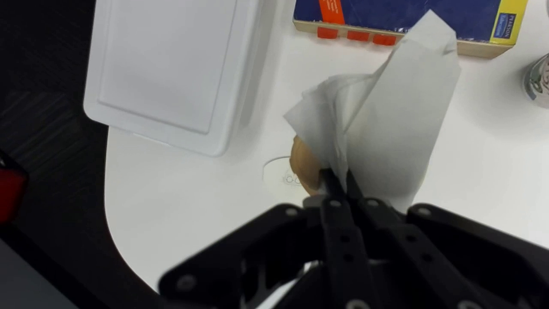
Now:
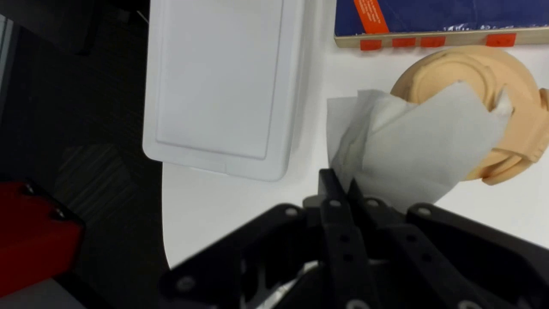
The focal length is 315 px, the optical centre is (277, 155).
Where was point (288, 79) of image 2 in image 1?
[237, 57]
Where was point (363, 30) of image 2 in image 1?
[321, 17]
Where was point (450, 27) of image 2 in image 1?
[400, 29]
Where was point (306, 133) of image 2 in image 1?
[257, 112]
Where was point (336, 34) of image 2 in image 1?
[295, 17]
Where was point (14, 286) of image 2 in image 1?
out of view
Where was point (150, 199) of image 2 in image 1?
[102, 157]
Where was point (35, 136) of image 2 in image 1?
out of view
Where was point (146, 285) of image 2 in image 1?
[91, 243]
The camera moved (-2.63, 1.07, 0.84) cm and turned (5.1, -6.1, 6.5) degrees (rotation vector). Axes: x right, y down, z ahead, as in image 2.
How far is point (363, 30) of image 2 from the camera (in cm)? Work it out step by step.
Match in image 1: (321, 17)
Lens distortion: small
Corrected for the turn = (321, 17) rotated by (-5.1, 6.1, -6.5) degrees = (339, 41)
Shift in x = 339 - 363 = -24 px
Pixels from centre = 339 - 277 = 62 px
Depth = (focal length × move right - pixels from centre × move ahead) / shift = (315 × (-2.63) - 62 × 0.84) / (-24) = (-828.45 - 52.08) / (-24) = -880.53 / (-24) = 36.7 cm
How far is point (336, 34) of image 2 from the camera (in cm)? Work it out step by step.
Match in image 1: (295, 17)
Lens distortion: small
Corrected for the turn = (295, 17) rotated by (-5.1, 6.1, -6.5) degrees = (314, 45)
Shift in x = 314 - 336 = -22 px
Pixels from centre = 314 - 277 = 37 px
Depth = (focal length × move right - pixels from centre × move ahead) / shift = (315 × (-2.63) - 37 × 0.84) / (-22) = (-828.45 - 31.08) / (-22) = -859.53 / (-22) = 39.1 cm
